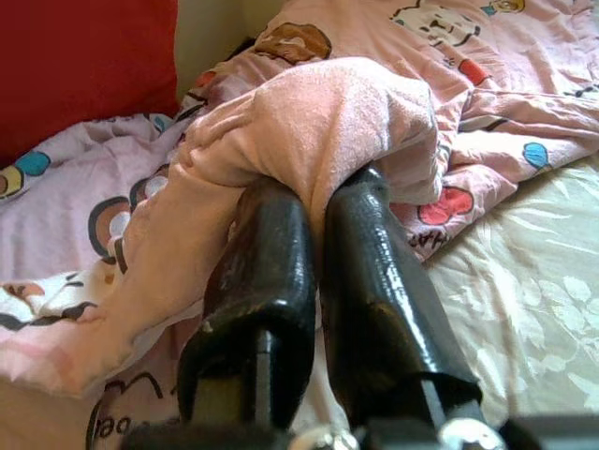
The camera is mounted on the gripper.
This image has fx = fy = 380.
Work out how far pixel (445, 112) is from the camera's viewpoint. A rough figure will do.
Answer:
0.53 m
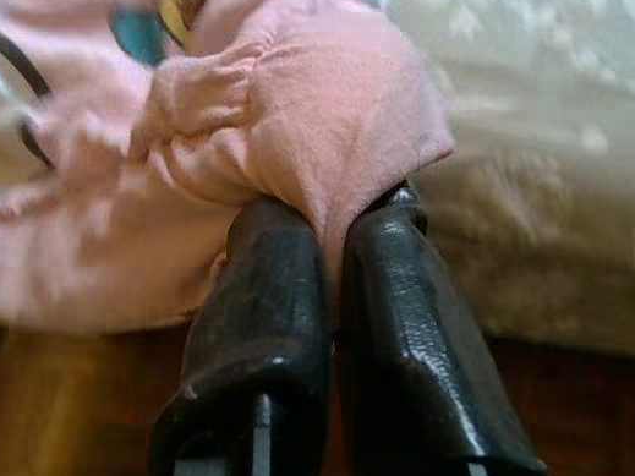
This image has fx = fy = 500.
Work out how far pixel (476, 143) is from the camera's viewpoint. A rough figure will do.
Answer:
0.40 m
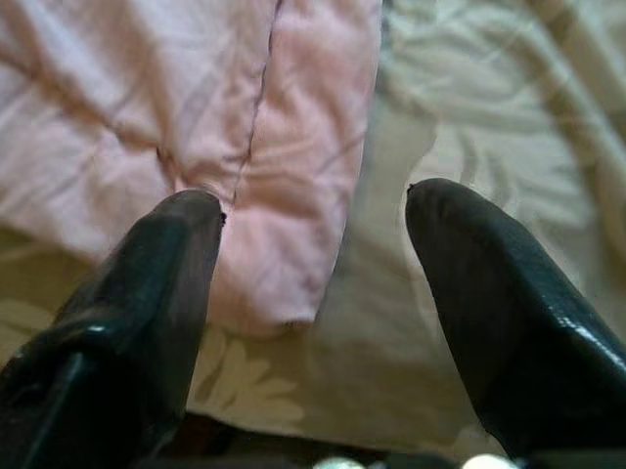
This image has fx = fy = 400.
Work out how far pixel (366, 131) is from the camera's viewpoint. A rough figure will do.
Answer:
0.15 m
